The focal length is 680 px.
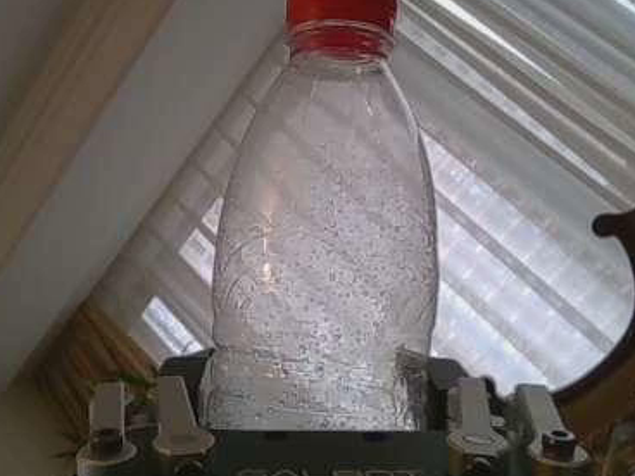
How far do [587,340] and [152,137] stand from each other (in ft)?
5.54

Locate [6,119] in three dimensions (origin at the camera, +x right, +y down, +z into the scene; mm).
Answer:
(-1007, -382, 2110)

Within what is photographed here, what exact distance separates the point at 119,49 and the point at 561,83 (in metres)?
1.50

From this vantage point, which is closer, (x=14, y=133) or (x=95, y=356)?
(x=14, y=133)

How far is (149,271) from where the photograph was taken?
3.08m

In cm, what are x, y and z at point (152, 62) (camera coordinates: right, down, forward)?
(-51.4, -54.7, 206.4)

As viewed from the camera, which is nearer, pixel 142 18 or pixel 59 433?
pixel 142 18

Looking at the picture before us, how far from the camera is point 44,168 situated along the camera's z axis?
2136 mm

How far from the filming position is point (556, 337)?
7.958ft

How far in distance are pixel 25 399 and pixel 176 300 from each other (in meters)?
0.85

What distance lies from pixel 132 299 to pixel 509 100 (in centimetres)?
186.9

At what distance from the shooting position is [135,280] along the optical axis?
3.11 m

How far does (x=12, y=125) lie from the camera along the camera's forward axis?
212.6 cm

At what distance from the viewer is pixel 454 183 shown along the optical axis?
2535 millimetres

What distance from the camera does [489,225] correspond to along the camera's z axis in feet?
8.19

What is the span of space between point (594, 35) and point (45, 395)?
9.104 feet

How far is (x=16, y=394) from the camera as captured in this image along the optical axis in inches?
120.15

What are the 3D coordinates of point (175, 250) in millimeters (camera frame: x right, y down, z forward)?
(-642, 57, 3015)

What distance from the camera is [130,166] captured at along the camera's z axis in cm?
243.6

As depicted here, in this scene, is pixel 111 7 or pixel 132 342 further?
pixel 132 342

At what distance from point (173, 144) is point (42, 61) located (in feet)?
2.14
